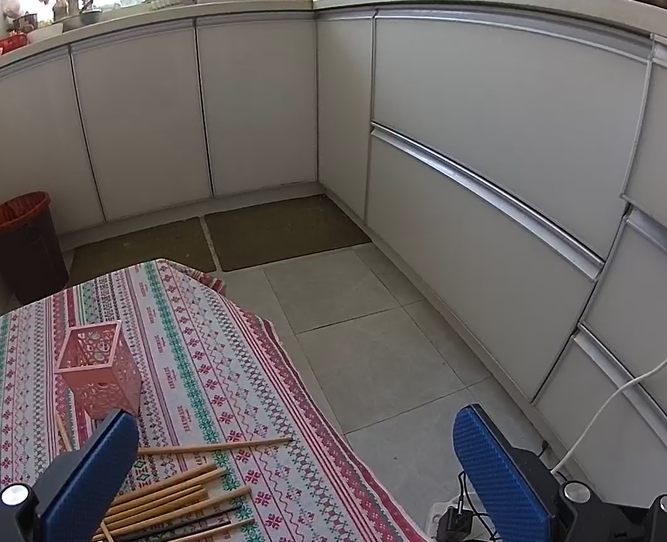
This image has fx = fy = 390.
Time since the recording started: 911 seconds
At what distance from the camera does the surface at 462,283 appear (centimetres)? 82.0
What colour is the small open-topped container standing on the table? The small container is pink.
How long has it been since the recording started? 911 seconds
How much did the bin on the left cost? The photo doesn't show what the bin cost, so I can't tell.
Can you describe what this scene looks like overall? It looks like a kitchen with pale cabinets along two sides and a grey tiled floor with brown mats. In the foreground, a table with a patterned cloth holds a small container and several thin sticks. Two blue gripper fingers reach in from the bottom of the view.
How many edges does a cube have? A cube has twelve edges.
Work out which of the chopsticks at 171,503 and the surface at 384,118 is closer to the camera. chopsticks at 171,503
